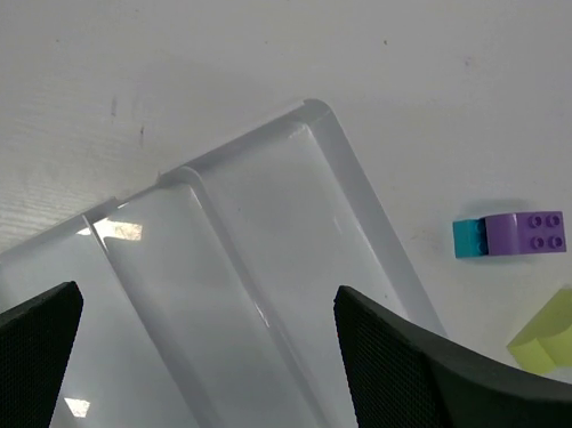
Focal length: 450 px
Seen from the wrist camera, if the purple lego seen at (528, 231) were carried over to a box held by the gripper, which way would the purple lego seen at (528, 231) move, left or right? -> Left
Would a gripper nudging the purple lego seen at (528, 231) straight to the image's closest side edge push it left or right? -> Right
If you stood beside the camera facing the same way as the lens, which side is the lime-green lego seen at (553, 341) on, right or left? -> Right
